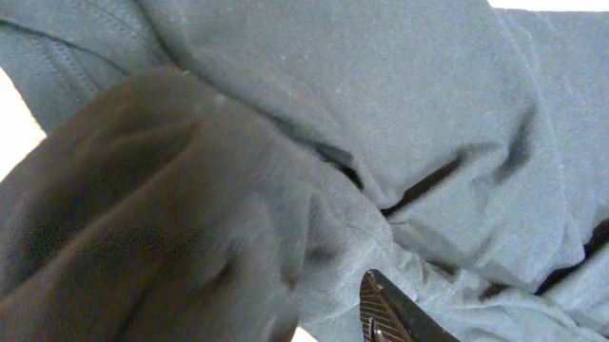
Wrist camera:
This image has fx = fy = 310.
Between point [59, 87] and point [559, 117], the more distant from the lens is point [559, 117].
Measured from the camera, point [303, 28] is 17.8 cm away.
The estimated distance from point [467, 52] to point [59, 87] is 25.2 cm.
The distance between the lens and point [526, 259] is 27.4 cm.
